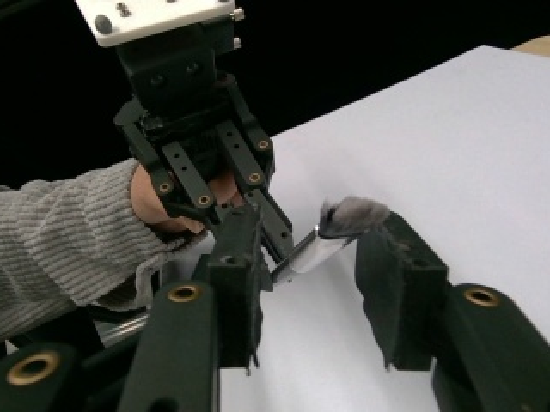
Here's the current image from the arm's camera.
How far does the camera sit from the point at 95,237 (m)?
0.281
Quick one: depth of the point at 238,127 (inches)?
8.2
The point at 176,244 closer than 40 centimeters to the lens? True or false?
true
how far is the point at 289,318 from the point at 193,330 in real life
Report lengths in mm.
225
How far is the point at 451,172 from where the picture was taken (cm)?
34.0
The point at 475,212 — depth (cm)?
29.2
